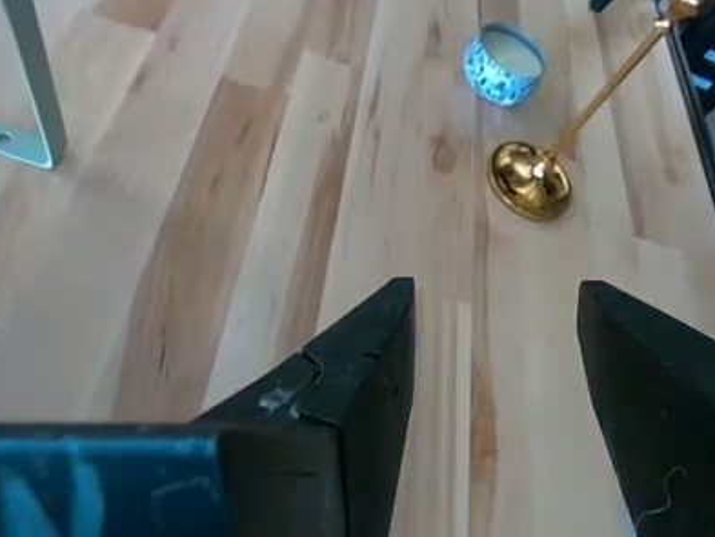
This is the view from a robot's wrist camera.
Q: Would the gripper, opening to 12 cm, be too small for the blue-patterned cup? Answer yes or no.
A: no
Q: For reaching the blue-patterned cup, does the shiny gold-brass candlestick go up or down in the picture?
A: up
